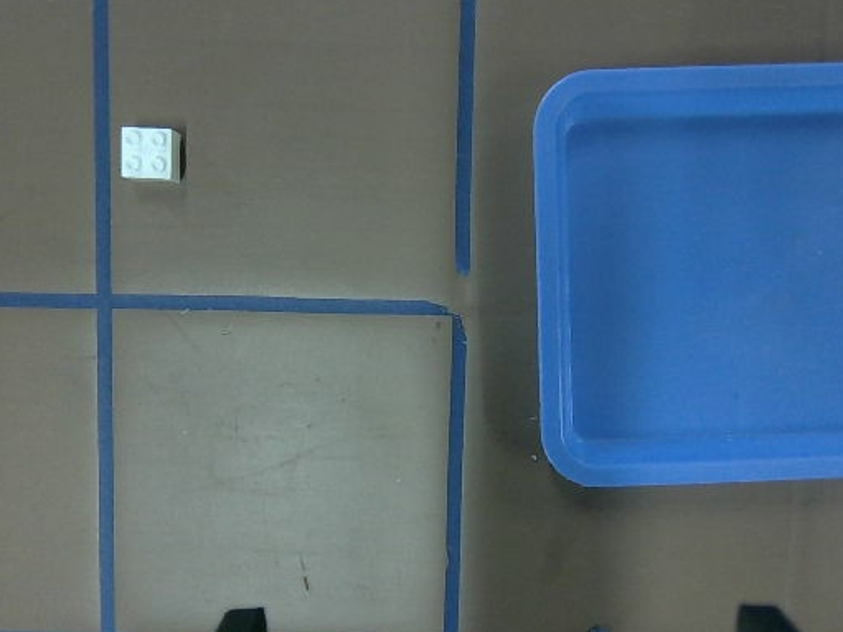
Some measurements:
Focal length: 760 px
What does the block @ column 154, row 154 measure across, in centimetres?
3.6 cm.

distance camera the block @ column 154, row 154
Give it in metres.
0.496 m.

